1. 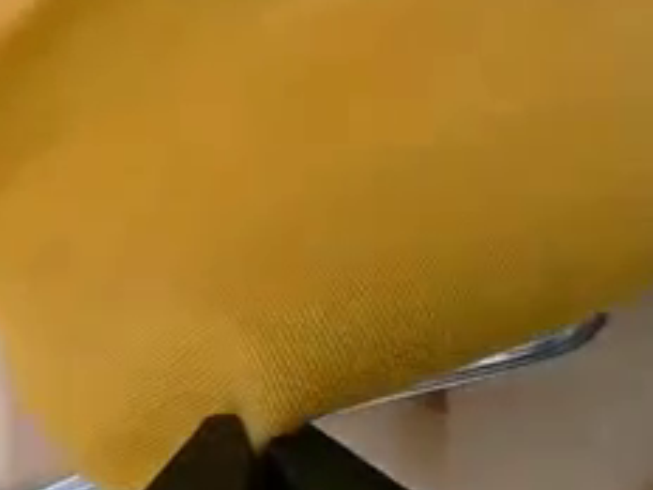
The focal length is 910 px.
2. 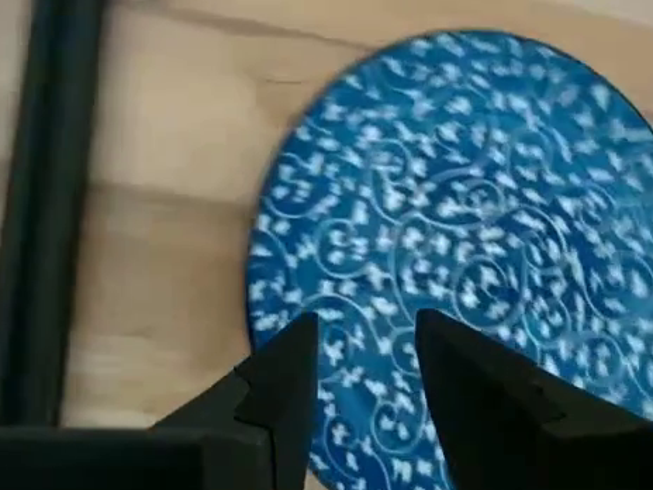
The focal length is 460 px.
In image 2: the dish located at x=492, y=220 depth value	21.7 cm.
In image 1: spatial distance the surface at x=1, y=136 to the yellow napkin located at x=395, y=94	7.0 cm.
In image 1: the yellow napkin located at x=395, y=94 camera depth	14.1 cm.
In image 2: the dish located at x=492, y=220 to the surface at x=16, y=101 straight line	20.9 cm.
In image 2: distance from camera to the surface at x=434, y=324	9.3 cm.
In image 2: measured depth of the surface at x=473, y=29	23.2 cm.
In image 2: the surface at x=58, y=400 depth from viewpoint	17.1 cm.
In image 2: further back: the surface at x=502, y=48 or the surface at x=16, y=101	The surface at x=502, y=48.
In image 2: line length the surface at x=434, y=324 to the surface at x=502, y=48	18.1 cm.
